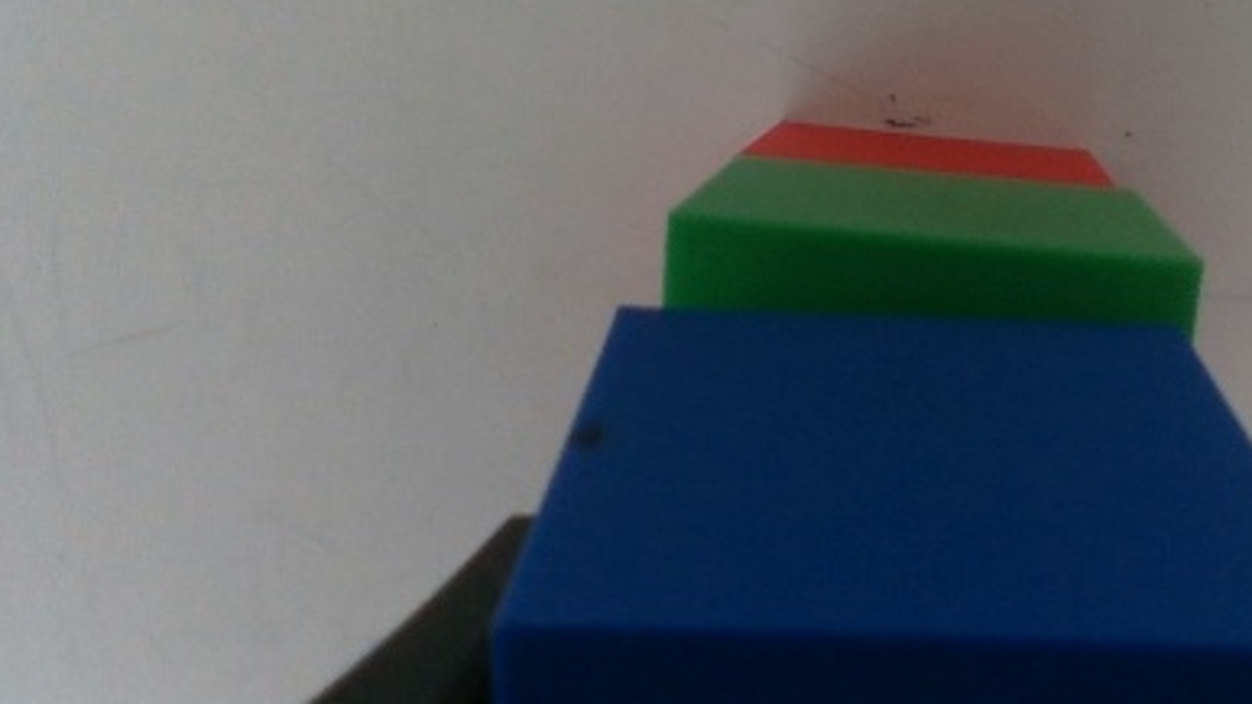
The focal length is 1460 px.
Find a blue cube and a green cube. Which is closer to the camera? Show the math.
Blue cube: at (926, 582), depth ≈ 9.4 cm
Green cube: at (831, 238), depth ≈ 14.1 cm
Depths: 9.4 < 14.1
Closer: blue cube
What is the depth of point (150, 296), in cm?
24.4
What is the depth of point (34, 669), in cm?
25.5
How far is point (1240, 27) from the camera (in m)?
0.224
